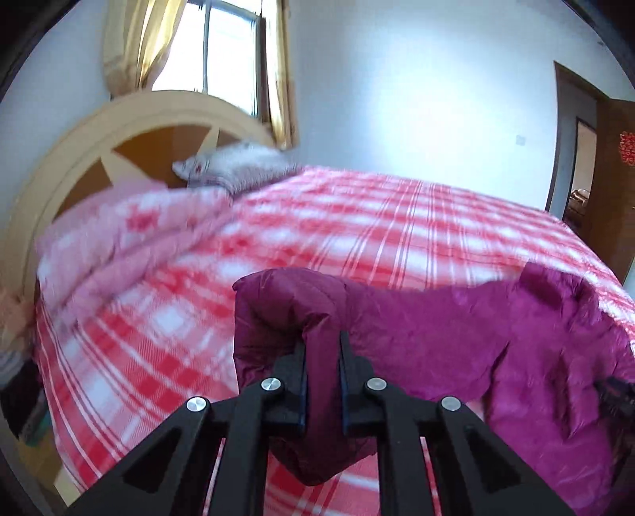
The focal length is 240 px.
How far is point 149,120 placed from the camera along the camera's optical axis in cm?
65.9

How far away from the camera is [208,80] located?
1.003 metres

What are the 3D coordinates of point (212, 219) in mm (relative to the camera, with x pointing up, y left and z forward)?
(149, 290, 611)

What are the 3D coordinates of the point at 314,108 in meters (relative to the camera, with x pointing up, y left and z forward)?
(1.609, 0.046, 1.980)

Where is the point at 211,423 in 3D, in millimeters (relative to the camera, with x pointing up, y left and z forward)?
(-47, 34, 62)

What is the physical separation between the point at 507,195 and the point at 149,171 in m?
2.663

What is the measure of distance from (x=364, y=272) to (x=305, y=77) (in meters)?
2.363

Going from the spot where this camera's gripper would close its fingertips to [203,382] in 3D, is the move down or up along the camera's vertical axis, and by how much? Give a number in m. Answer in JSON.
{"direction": "down", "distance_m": 0.092}

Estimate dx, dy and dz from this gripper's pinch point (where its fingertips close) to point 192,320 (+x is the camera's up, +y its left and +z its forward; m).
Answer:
(-0.035, 0.193, 0.203)

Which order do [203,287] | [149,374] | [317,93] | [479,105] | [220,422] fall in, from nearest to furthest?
[220,422]
[149,374]
[203,287]
[479,105]
[317,93]

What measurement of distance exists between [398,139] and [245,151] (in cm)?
148.5

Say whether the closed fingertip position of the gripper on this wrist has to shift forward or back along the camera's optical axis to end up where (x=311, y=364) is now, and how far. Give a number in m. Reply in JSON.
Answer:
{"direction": "back", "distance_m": 0.037}

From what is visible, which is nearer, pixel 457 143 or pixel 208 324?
pixel 208 324

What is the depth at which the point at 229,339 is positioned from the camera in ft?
1.014

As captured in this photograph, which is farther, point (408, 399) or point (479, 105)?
point (479, 105)

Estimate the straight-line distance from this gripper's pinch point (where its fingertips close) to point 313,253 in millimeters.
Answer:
387

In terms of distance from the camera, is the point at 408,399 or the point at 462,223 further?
the point at 462,223

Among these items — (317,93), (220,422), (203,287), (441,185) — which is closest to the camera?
(220,422)

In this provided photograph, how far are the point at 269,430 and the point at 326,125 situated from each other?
2.468 meters

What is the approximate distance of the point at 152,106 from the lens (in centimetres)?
64.3

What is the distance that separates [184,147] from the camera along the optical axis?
2.924 feet

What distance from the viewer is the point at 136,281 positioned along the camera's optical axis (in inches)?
15.99

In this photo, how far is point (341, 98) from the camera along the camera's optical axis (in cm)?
184.9

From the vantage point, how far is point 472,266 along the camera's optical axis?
0.470 m

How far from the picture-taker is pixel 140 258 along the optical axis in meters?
0.413

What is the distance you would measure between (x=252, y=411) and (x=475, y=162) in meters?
2.424

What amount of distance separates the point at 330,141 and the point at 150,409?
2.413 m
